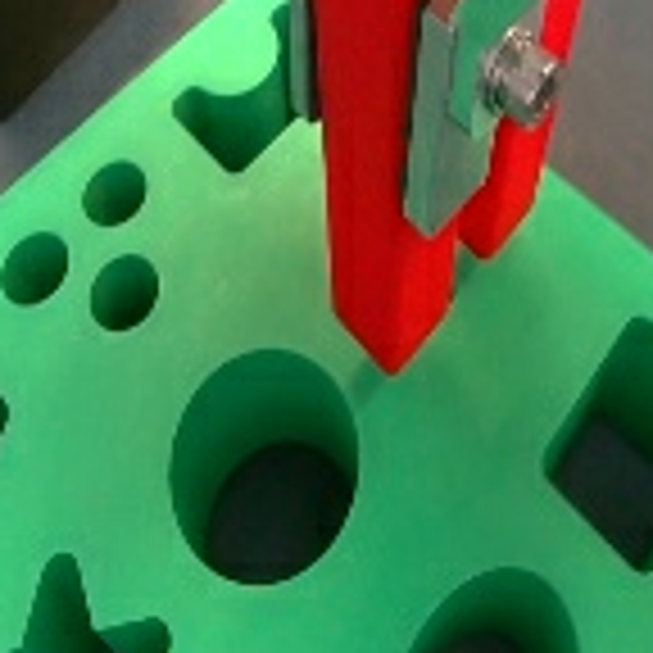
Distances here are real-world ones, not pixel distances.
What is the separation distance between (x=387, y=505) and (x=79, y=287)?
0.11 metres

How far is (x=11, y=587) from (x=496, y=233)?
0.15 meters

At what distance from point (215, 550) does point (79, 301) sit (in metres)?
0.07

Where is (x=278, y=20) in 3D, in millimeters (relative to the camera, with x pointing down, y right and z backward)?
(-91, -19, -276)

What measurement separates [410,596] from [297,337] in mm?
65

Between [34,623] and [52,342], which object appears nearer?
[34,623]

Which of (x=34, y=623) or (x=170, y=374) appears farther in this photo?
(x=170, y=374)

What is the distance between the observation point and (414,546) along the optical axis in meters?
0.19

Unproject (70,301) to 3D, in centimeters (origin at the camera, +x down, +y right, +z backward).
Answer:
(-0.6, -8.0, -22.3)

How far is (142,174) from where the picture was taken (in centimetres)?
24.5

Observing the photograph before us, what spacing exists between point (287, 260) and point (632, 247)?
0.355 feet

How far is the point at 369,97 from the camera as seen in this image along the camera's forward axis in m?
0.14

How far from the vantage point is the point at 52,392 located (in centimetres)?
21.1

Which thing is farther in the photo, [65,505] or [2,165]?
[2,165]

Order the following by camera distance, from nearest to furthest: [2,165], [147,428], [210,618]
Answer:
[210,618]
[147,428]
[2,165]

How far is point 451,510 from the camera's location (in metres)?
0.19

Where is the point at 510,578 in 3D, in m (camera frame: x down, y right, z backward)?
(0.049, 0.048, -0.188)

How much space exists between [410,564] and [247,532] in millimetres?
74

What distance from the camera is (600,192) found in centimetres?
29.0

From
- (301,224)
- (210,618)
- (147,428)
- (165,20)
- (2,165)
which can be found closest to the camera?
(210,618)

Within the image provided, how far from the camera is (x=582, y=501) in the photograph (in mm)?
239

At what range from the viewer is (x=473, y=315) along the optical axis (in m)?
0.21

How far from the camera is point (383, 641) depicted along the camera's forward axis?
0.18 m
